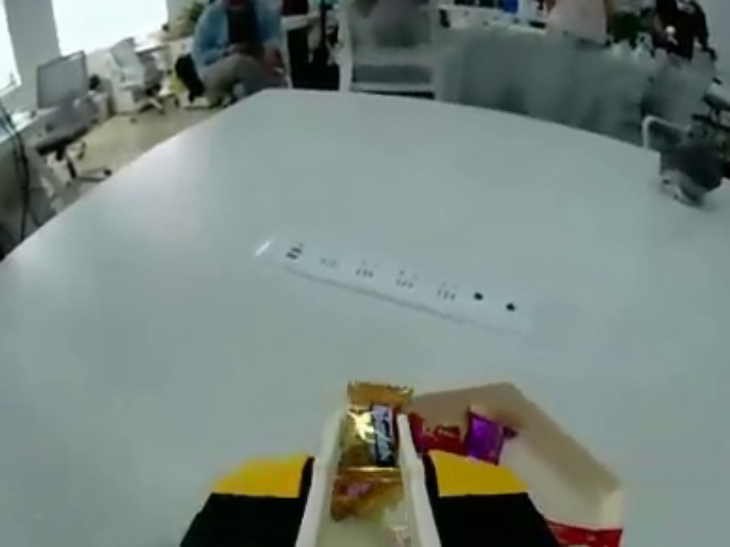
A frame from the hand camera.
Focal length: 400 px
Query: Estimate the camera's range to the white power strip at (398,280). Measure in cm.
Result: It's 39.3 cm away.
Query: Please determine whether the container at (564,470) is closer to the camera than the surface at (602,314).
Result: yep
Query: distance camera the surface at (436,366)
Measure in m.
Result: Depth: 0.313 m.
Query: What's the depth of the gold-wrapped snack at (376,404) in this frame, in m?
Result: It's roughly 0.154 m from the lens.
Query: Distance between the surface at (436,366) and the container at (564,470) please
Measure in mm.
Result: Close to 132 mm.
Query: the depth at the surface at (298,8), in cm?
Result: Looks like 330.3 cm.
